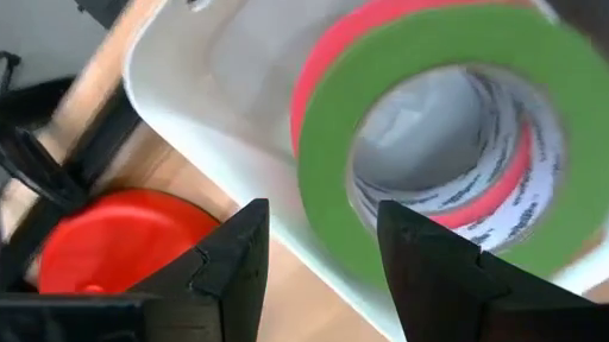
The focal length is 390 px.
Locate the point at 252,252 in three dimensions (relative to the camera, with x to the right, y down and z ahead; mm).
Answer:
(-11, 16, 78)

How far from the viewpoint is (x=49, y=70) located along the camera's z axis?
113.3 cm

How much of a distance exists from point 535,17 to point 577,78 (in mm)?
27

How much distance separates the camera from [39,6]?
1.07 m

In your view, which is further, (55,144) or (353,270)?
(55,144)

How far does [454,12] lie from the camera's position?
128 mm

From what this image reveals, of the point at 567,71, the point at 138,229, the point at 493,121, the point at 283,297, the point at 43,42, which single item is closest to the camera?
the point at 567,71

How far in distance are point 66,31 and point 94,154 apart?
111.1 centimetres

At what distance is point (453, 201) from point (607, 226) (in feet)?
0.19

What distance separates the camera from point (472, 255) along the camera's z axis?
7.4 cm

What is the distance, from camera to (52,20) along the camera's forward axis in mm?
1077

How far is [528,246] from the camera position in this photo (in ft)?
0.52

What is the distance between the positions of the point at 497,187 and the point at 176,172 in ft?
0.59

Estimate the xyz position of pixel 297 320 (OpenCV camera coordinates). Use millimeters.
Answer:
(-5, 108, 282)

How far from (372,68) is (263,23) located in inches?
3.62

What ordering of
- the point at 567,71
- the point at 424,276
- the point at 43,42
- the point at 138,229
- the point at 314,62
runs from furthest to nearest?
the point at 43,42 → the point at 138,229 → the point at 314,62 → the point at 567,71 → the point at 424,276

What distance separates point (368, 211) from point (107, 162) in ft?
0.56

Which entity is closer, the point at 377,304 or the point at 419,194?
the point at 377,304

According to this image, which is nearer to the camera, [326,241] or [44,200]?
[326,241]

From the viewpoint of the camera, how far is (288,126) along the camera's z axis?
0.735 feet

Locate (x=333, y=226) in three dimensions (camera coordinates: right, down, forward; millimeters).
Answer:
(12, 23, 163)

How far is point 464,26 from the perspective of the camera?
0.13m

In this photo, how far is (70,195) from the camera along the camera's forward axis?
0.750 ft
